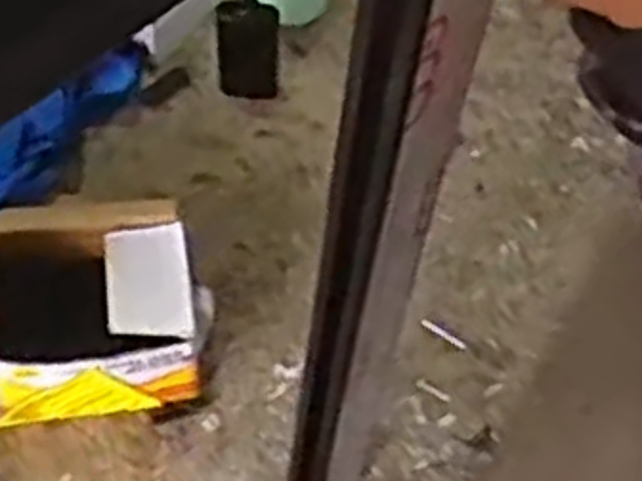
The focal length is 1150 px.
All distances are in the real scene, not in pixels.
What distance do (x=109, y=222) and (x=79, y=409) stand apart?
12.0 cm

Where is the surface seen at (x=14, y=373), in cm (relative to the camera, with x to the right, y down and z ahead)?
(-18.0, 7.8, 67.1)

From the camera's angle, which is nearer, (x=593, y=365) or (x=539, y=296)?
(x=539, y=296)

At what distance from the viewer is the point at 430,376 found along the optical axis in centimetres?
76.9

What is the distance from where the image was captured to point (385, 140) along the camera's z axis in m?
0.37

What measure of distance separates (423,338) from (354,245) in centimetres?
36.0

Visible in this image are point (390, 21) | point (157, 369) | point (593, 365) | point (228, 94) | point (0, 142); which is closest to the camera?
point (390, 21)

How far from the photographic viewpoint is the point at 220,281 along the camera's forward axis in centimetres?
80.7

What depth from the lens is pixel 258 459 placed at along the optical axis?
0.72 meters

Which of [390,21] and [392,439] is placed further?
[392,439]

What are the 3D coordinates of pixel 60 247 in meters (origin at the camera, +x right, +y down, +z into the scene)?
(-0.168, 0.004, 0.736)

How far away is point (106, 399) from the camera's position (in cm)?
72.1

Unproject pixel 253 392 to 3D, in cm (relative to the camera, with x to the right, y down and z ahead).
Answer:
(-4.4, 9.7, 74.0)

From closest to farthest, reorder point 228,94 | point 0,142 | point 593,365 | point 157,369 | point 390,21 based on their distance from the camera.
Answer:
1. point 390,21
2. point 157,369
3. point 0,142
4. point 228,94
5. point 593,365

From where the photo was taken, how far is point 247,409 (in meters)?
0.73

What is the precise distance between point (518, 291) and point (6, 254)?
1.124ft

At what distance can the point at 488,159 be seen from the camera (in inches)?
34.14

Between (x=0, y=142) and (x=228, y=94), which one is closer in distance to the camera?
(x=0, y=142)

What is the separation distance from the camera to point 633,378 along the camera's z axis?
142.3cm

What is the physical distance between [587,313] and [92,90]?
2.538 ft

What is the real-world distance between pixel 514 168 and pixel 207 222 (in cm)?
23.2

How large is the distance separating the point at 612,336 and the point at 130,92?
774 millimetres

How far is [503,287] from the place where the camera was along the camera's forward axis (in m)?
0.80
